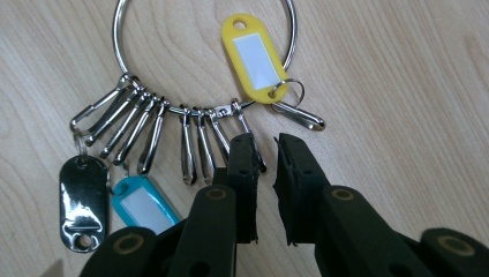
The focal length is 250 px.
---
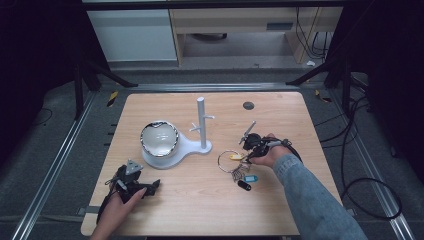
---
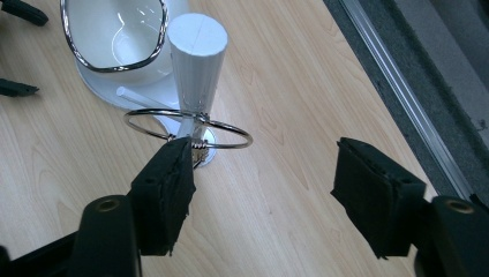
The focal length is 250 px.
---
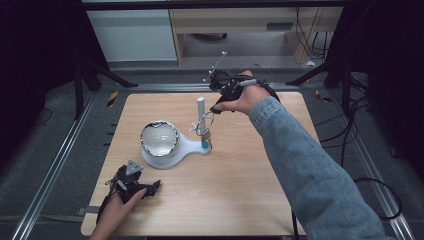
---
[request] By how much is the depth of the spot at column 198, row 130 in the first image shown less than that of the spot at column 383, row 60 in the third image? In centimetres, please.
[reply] 101.0 centimetres.
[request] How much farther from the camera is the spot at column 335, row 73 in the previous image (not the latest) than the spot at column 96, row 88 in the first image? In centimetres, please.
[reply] 27.3 centimetres.
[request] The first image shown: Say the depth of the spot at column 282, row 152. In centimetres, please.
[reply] 9.2 centimetres.
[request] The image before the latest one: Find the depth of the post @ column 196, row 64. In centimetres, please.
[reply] 8.4 centimetres.
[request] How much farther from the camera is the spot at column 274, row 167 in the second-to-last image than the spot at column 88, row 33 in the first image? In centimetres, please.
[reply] 22.6 centimetres.
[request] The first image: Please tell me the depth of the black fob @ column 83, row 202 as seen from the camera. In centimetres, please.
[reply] 11.7 centimetres.
